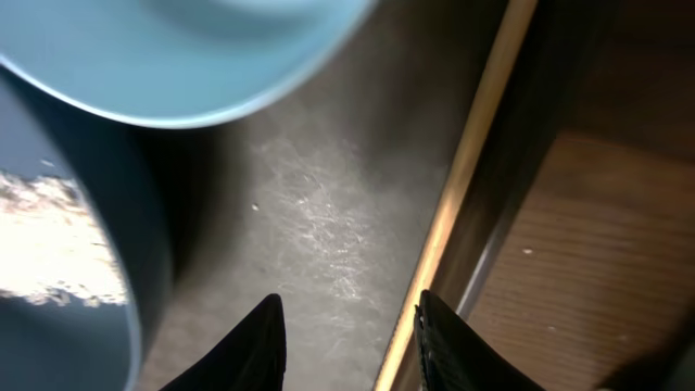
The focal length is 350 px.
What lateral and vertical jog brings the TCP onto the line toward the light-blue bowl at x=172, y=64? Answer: 4.7cm left / 6.3cm up.
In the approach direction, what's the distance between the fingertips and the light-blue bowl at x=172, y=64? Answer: 2.9cm.
